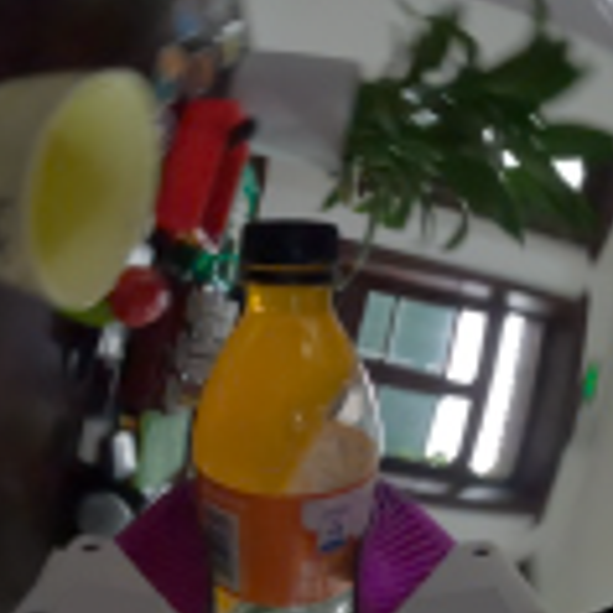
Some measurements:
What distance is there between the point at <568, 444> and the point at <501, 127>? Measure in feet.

11.7

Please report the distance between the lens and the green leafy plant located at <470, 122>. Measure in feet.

1.6

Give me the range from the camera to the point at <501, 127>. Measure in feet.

1.6

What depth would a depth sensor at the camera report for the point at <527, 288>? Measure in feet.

10.9

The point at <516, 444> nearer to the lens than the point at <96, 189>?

No.

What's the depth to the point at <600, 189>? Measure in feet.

10.5

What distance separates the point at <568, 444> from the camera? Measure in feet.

10.4

